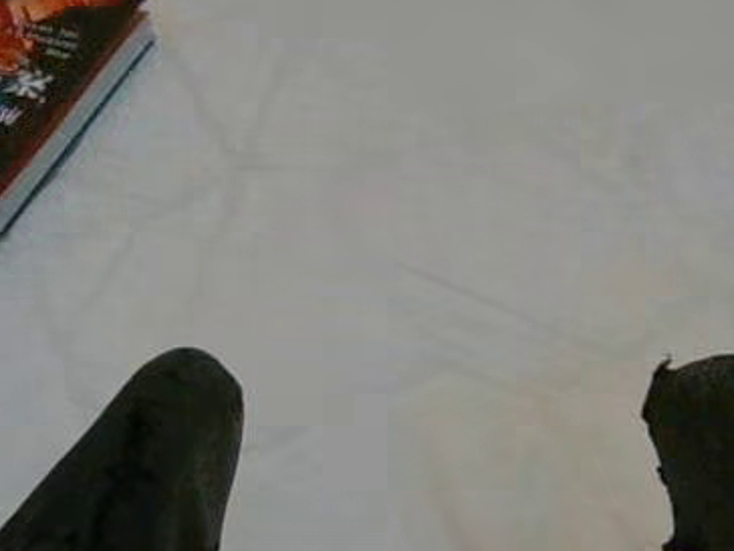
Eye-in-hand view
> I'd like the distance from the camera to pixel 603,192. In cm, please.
approximately 35.5 cm
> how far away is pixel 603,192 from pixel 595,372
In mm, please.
approximately 94 mm
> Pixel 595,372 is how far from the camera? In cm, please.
approximately 29.7 cm
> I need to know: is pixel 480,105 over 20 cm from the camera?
yes
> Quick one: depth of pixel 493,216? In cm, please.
approximately 33.9 cm
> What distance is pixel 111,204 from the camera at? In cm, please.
approximately 32.0 cm
